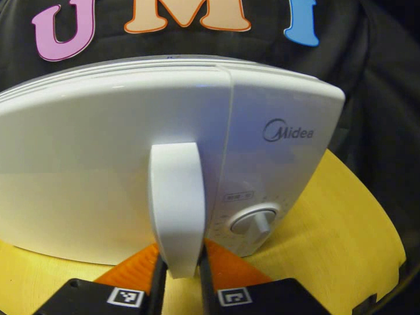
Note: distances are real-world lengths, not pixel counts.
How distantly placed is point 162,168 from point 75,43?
62.7cm

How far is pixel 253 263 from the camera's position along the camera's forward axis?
0.689ft

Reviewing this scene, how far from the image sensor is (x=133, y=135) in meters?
0.07

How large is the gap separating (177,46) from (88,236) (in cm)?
52.7

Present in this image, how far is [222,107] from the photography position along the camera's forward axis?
0.228ft

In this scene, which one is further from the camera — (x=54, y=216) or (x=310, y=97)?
(x=54, y=216)

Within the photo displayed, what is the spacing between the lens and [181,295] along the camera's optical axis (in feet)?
0.54

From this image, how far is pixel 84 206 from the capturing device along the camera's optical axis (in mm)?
93

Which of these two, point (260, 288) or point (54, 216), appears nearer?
point (260, 288)

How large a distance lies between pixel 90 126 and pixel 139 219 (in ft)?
0.25

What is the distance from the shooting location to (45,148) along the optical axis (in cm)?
6.3

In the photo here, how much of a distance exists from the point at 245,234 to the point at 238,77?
0.13 meters

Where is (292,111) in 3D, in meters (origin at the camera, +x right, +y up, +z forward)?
(0.037, 0.023, 0.075)

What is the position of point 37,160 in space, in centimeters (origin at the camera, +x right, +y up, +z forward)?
(-8.8, -0.1, 6.5)

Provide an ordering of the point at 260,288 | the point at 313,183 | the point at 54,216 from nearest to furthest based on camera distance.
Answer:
the point at 260,288, the point at 54,216, the point at 313,183

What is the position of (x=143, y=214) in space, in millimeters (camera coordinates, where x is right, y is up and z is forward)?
(-41, -40, 105)

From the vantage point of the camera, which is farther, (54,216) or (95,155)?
(54,216)

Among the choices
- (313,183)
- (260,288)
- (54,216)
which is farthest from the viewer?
(313,183)

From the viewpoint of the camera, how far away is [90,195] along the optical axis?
0.287 ft

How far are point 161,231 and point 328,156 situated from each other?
0.49 m

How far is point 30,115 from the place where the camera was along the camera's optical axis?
1.98 inches

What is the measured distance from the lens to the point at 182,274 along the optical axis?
12.0cm

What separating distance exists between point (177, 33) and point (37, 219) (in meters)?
0.55
